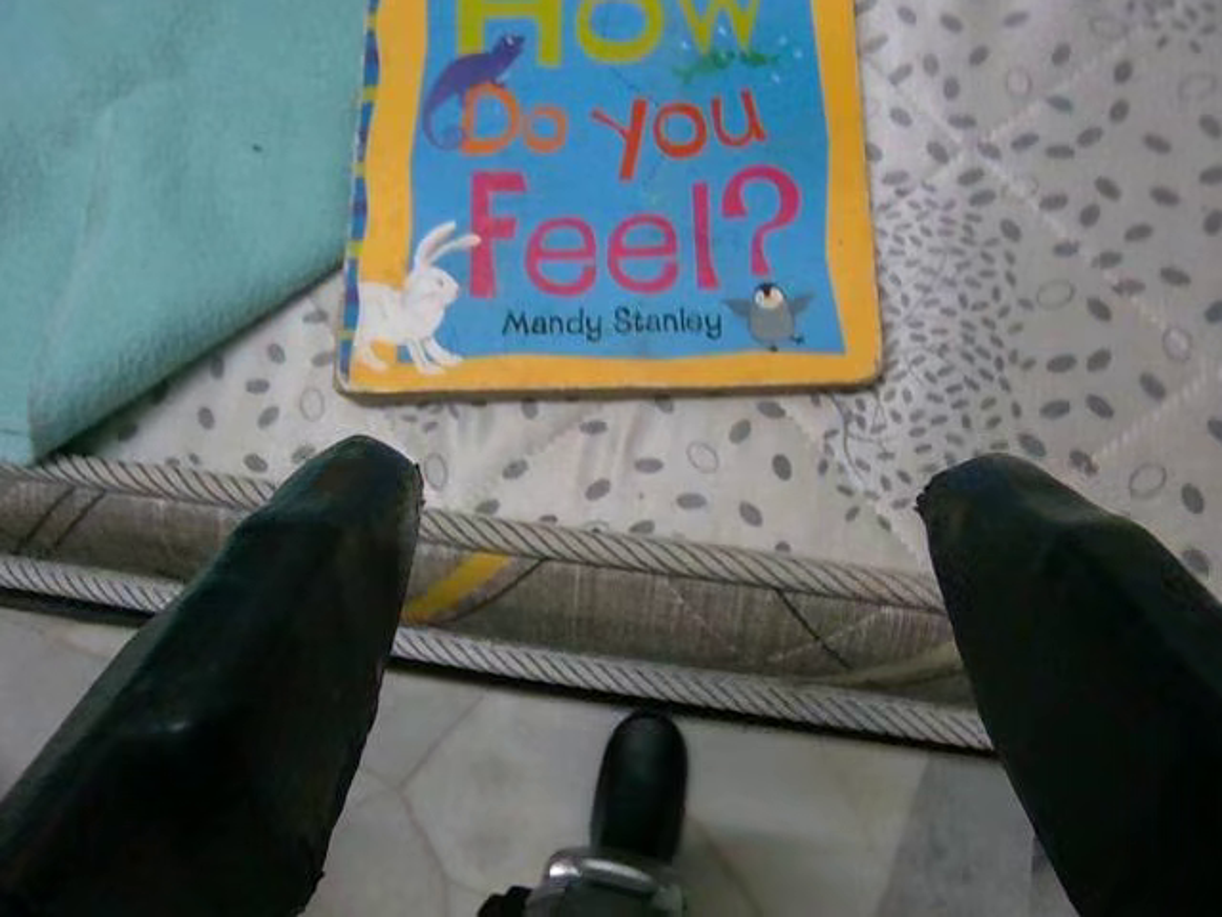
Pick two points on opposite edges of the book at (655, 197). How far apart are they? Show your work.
Actual size ≈ 18.6 cm
Opposite edges: (352, 197), (869, 197)
Apparent size = 869 - 352 = 517 px
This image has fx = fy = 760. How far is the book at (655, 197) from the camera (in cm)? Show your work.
Depth = focal length · actual size / apparent size = 760 · 18.6 / 517 = 27.3 cm
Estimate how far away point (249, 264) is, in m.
0.277
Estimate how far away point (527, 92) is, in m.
0.281
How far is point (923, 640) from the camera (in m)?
0.240
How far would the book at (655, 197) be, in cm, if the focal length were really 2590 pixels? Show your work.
Depth = focal length · actual size / apparent size = 2590 · 18.6 / 517 = 93.2 cm
